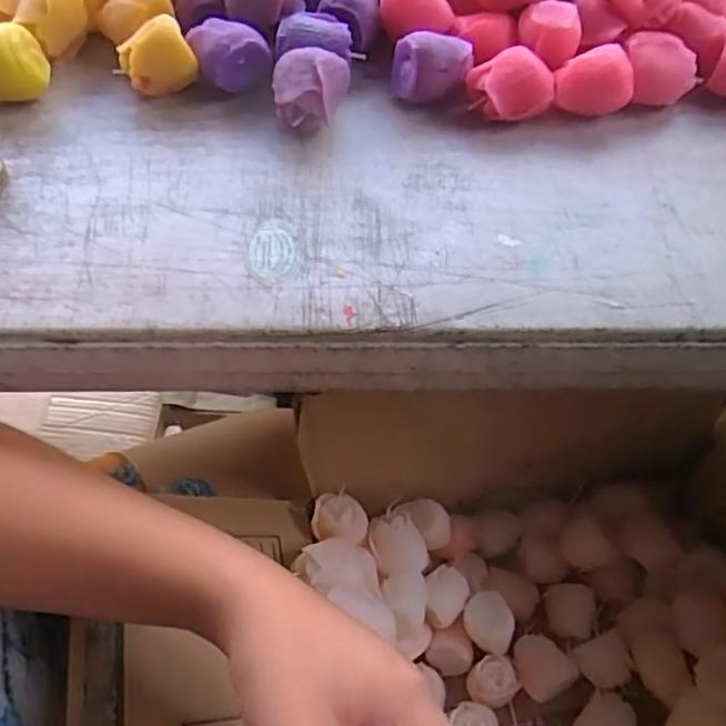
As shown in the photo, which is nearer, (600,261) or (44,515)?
(44,515)

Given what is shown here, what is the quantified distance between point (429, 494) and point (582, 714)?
0.609 feet

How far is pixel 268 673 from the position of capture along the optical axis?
248 mm

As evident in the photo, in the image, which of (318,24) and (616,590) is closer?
(318,24)

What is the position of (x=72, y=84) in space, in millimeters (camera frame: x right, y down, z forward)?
(-166, -159, 381)

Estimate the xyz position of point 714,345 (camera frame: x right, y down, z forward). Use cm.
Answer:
(16.3, -0.8, 30.8)

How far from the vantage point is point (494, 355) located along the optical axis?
30.8 centimetres

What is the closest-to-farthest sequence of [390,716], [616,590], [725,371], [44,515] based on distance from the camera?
[390,716]
[44,515]
[725,371]
[616,590]

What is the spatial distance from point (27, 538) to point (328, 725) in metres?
0.145

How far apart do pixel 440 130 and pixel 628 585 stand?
14.18 inches

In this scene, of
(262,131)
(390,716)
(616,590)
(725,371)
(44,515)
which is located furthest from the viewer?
(616,590)

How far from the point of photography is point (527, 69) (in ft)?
1.171

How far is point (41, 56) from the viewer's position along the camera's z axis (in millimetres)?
357

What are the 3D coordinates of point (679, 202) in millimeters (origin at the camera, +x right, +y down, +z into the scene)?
(166, -84, 348)

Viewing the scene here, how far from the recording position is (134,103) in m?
0.373

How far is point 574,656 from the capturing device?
485 mm

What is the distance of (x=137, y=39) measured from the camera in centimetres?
35.3

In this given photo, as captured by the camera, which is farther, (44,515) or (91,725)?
(91,725)

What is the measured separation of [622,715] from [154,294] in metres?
0.426

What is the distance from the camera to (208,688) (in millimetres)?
371

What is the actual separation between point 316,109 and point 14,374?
20.0 centimetres

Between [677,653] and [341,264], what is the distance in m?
0.374

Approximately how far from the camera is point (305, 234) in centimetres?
32.4
